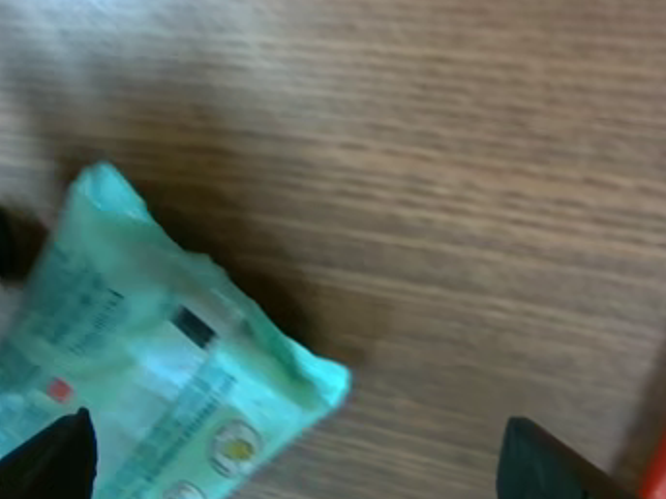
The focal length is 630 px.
- the green packet horizontal side vs hand: Left
- the green packet offset from the gripper tips along pointing direction: 4.8 cm
